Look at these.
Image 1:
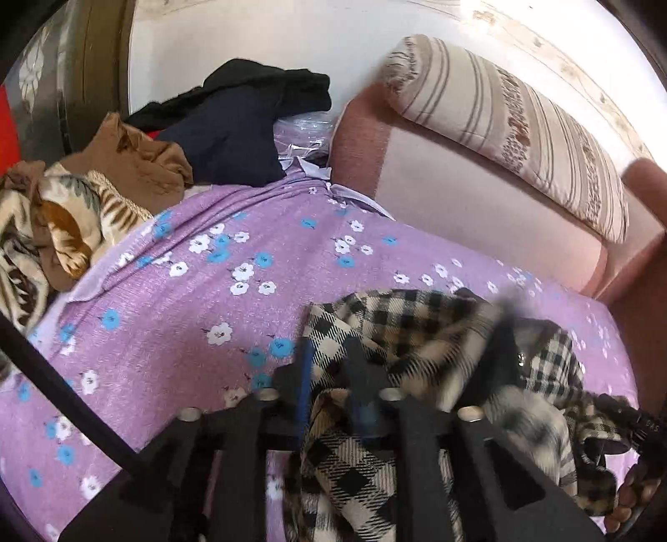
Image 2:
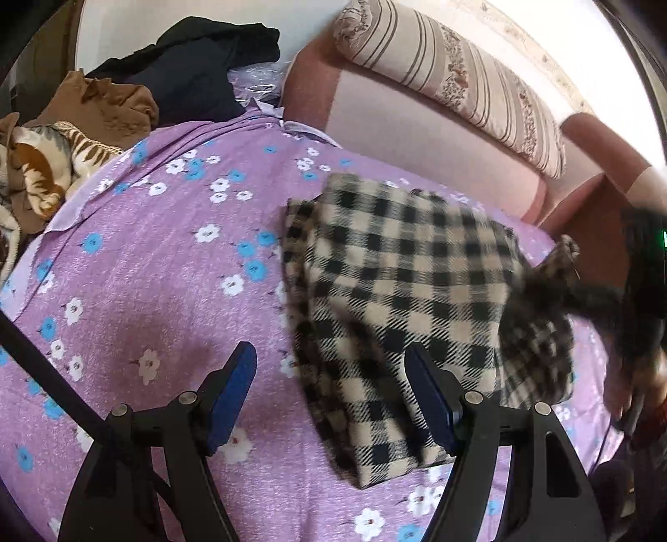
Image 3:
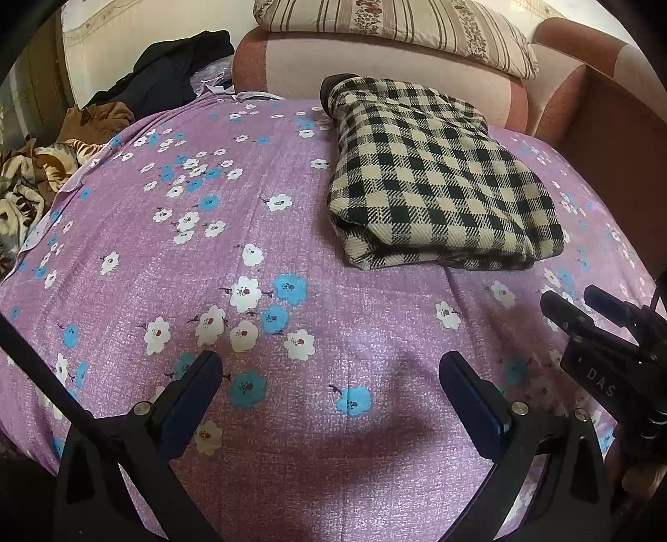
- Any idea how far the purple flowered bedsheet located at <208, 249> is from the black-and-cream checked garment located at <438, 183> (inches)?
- about 7.5 inches
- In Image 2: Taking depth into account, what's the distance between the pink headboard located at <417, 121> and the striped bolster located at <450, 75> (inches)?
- about 5.5 inches
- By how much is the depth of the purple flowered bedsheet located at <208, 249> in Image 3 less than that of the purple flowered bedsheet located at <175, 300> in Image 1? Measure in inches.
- 1.6 inches
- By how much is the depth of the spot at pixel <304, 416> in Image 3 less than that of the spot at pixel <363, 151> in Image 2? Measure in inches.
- 14.3 inches
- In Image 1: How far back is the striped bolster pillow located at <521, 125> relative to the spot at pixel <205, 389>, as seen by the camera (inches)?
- about 5.4 inches
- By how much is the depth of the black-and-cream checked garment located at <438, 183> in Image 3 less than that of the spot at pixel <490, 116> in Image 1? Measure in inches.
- 5.5 inches
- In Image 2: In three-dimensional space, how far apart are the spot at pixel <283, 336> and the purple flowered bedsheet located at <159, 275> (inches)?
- about 4.7 inches
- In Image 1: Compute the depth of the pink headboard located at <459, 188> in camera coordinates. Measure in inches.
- about 16.0 inches
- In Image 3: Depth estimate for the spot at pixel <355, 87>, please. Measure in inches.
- about 11.2 inches
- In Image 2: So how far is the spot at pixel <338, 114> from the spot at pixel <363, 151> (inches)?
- about 3.8 inches
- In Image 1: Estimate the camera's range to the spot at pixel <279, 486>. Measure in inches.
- about 5.6 inches
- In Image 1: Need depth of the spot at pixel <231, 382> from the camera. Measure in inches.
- about 7.6 inches
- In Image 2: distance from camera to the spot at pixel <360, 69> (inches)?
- about 15.0 inches
